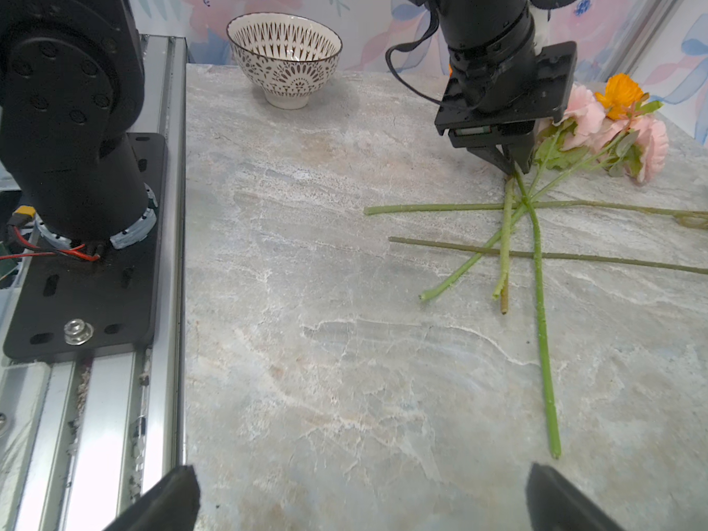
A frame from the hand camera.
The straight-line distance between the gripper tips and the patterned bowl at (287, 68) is 13.4 inches.
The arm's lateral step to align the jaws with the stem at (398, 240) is 1.3 inches to the right.
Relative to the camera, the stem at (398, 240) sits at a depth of 11.6 inches.
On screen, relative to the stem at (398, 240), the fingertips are lower.
